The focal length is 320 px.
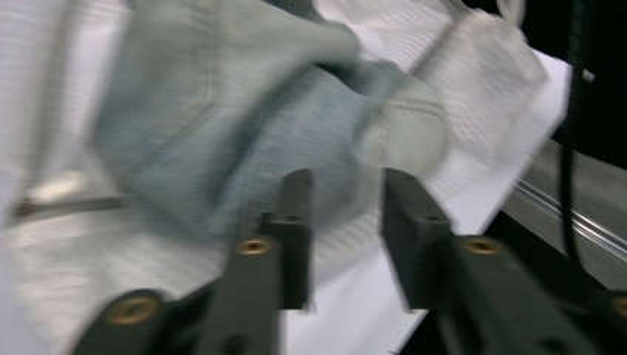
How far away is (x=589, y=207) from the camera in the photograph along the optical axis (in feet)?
3.56

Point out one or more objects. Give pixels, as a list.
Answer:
- jeans [244, 117]

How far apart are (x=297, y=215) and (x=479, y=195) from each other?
0.19m

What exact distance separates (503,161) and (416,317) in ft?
0.50

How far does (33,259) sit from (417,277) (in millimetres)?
185

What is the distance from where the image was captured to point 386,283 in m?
0.17

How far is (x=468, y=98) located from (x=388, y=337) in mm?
185

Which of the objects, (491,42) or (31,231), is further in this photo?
(491,42)

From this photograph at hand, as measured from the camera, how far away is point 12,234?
16.7 centimetres

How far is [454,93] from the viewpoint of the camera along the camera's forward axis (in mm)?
246

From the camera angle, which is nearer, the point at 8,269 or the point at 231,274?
the point at 231,274

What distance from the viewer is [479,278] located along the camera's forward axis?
0.06 metres

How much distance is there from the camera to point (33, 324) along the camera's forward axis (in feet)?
0.47

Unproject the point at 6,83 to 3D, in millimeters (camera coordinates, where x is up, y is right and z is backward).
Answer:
(66, -215, -223)

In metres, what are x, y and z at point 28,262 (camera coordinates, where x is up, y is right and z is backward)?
(-0.042, -0.141, -0.158)

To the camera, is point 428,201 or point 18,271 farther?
point 18,271

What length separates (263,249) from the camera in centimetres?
7.0

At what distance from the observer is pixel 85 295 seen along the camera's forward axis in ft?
0.48
